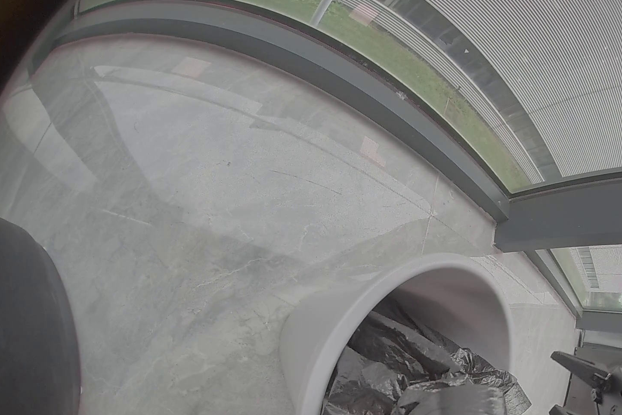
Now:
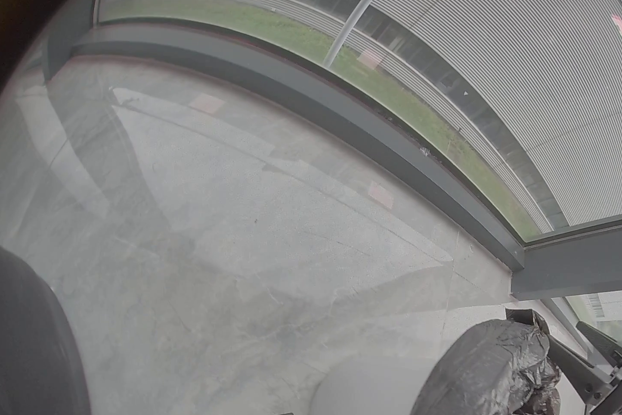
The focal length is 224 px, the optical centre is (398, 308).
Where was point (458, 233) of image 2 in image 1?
[438, 178]
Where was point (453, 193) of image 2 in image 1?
[431, 136]
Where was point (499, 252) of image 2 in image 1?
[483, 201]
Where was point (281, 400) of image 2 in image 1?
[252, 332]
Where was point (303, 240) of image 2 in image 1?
[274, 179]
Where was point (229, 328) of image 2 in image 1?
[203, 262]
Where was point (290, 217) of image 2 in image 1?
[262, 159]
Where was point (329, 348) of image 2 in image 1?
[298, 282]
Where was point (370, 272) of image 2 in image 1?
[341, 210]
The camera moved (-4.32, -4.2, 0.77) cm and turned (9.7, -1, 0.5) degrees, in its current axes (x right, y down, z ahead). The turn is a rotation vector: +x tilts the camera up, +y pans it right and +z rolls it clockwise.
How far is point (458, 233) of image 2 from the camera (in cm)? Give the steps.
Match in image 1: (438, 178)
Lens distortion: too large to triangulate
Depth ~ 51.0 cm
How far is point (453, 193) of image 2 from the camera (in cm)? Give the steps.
Match in image 1: (431, 136)
Lens distortion: too large to triangulate
Depth ~ 44.0 cm
